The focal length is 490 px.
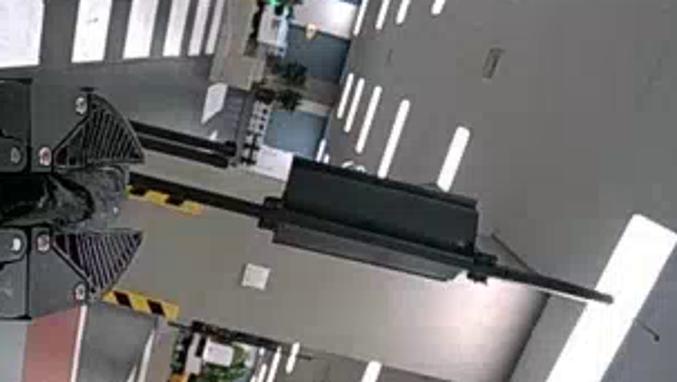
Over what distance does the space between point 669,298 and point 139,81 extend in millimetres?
3316

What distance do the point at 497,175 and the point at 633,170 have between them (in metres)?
1.300

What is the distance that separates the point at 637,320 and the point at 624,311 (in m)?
0.081

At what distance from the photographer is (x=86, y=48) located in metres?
2.407

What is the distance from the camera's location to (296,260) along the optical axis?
2465mm

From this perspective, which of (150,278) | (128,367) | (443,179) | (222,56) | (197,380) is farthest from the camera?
(197,380)

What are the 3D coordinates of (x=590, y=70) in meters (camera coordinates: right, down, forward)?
(1.411, -0.680, 2.870)

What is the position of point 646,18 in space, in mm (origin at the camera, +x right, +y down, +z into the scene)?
(1515, -852, 2548)

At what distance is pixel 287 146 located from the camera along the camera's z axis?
12949mm

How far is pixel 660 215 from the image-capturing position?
2.137 metres

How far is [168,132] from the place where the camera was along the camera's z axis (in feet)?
8.613

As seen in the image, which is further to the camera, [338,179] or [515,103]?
[515,103]

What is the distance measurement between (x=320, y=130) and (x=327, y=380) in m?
7.571

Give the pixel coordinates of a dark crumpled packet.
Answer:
(83, 193)

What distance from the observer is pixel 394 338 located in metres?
2.627

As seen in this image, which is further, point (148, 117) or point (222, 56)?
point (222, 56)

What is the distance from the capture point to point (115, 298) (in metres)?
2.448

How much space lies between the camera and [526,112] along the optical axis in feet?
11.331
